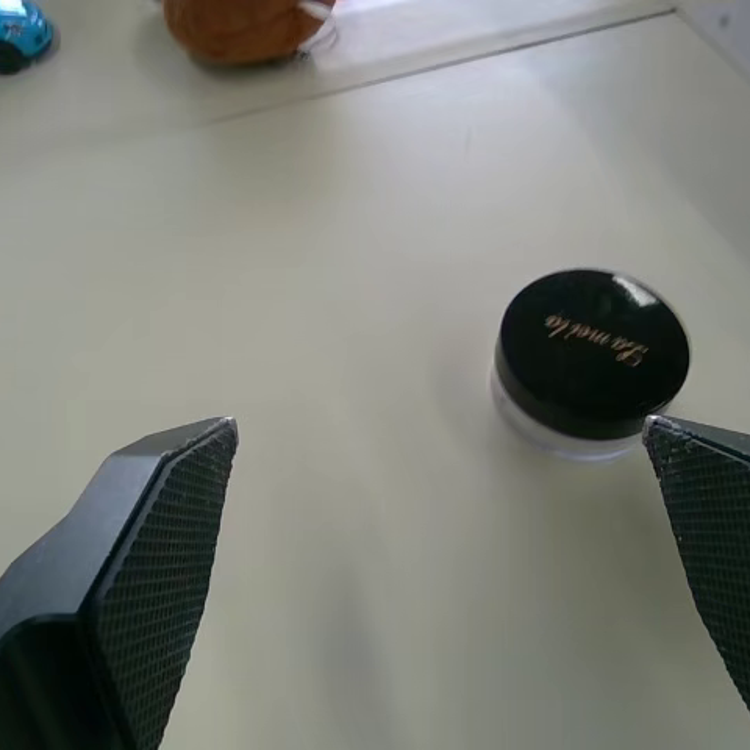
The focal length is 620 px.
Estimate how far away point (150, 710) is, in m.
0.067
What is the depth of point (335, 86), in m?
0.295
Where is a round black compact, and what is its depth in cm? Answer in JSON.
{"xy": [592, 358], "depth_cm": 16.4}
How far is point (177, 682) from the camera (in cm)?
7.4
